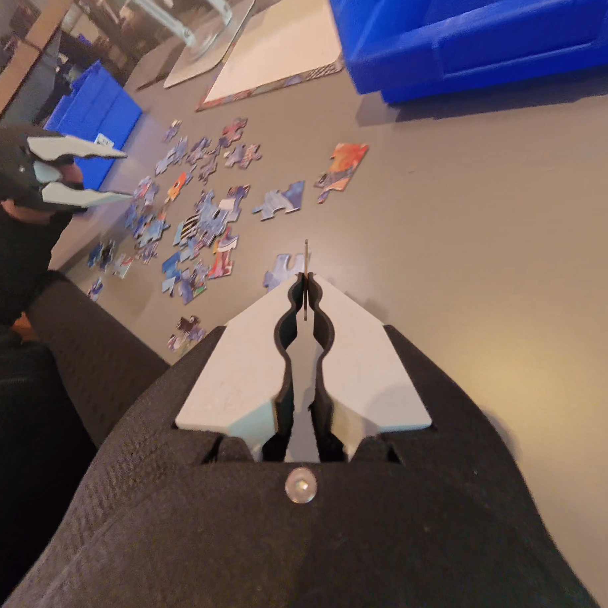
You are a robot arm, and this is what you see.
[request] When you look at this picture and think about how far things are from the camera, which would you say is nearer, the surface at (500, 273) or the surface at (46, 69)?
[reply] the surface at (500, 273)
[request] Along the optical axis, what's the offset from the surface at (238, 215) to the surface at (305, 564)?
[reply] approx. -25.1 cm
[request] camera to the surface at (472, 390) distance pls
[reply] approx. 13.6 cm
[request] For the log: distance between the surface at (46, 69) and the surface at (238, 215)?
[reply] approx. 93.6 cm
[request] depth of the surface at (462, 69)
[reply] approx. 16.6 cm
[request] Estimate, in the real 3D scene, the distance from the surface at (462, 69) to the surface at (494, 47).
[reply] approx. 1.8 cm
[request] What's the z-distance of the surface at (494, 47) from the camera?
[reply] approx. 15.0 cm
